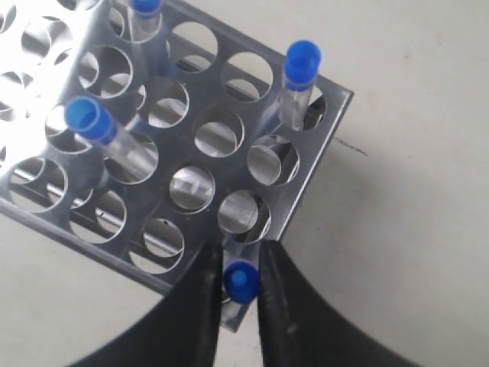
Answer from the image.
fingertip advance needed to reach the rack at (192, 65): 67 millimeters.
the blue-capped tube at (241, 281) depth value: 109 millimeters.
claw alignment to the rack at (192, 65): Left by 21 millimeters and up by 56 millimeters.
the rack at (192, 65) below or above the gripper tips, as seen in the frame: Above.
